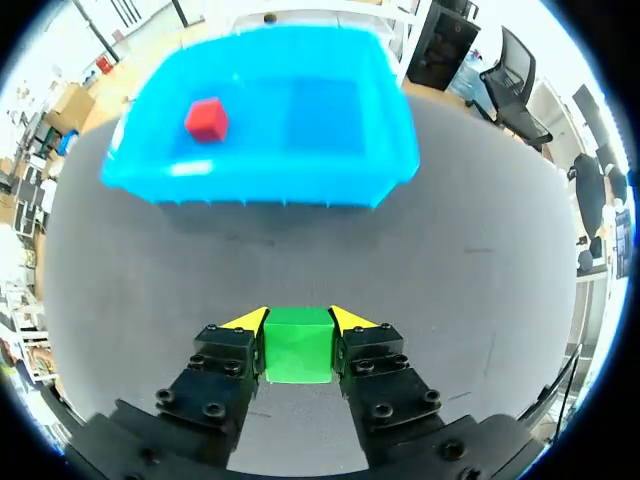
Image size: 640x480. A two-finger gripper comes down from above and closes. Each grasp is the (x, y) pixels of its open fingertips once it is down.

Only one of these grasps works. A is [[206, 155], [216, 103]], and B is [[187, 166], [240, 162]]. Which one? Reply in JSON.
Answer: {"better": "A", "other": "misses"}

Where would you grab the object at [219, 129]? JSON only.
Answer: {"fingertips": [[188, 135], [236, 121]]}

